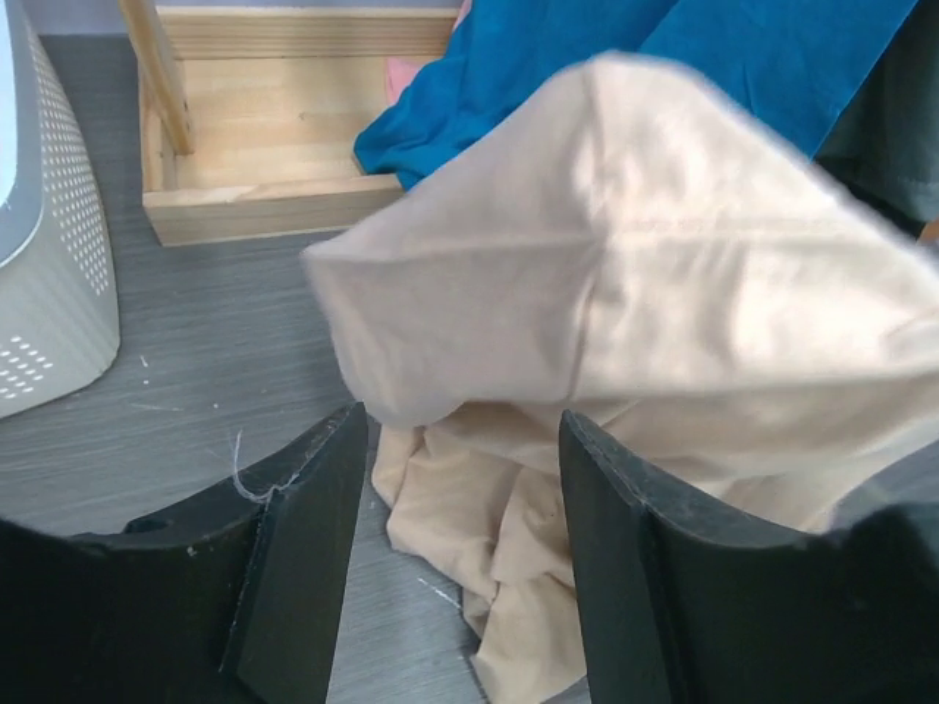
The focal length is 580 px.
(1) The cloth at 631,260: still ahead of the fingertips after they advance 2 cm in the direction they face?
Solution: yes
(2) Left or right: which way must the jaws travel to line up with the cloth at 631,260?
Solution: right
